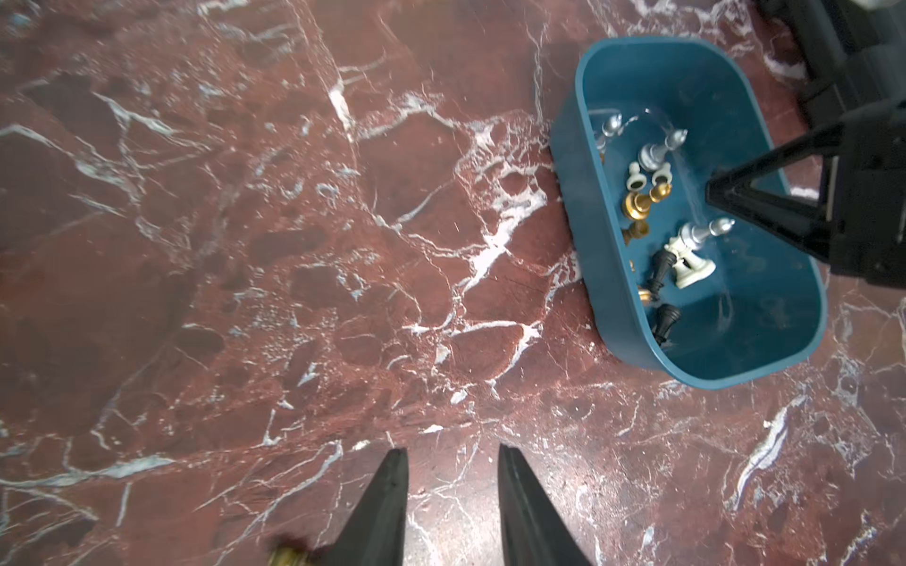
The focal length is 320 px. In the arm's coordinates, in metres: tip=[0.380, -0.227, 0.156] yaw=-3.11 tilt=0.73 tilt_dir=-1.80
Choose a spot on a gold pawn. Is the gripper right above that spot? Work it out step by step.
Gold pawn: at (637, 203)
Going straight down, the gripper lands at: (408, 403)
Error right in the image ≈ 0.194 m
Error up in the image ≈ 0.154 m
Image right, in the arm's axes = (cos(yaw), sin(yaw)) = (cos(-3.11), sin(-3.11)) = (-1.000, -0.032)
Image up, in the arm's axes = (-sin(yaw), cos(yaw)) = (0.032, -1.000)
Move = error right · image right + error up · image up = 0.194 · (-1.000, -0.032) + 0.154 · (0.032, -1.000) = (-0.189, -0.160) m
Target = tip + move = (0.380, -0.227) + (-0.189, -0.160) = (0.191, -0.387) m
Length of the move = √((-0.189)² + (-0.160)²) = 0.248 m
Lined up (within 0.02 m)? 0.248 ≥ 0.02, so no
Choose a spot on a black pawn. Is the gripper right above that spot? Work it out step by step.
Black pawn: at (668, 313)
Going straight down, the gripper lands at: (408, 403)
Error right in the image ≈ 0.214 m
Error up in the image ≈ 0.063 m
Image right, in the arm's axes = (cos(yaw), sin(yaw)) = (cos(-3.11), sin(-3.11)) = (-1.000, -0.032)
Image up, in the arm's axes = (-sin(yaw), cos(yaw)) = (0.032, -1.000)
Move = error right · image right + error up · image up = 0.214 · (-1.000, -0.032) + 0.063 · (0.032, -1.000) = (-0.212, -0.070) m
Target = tip + move = (0.380, -0.227) + (-0.212, -0.070) = (0.168, -0.297) m
Length of the move = √((-0.212)² + (-0.070)²) = 0.223 m
Lined up (within 0.02 m)? 0.223 ≥ 0.02, so no
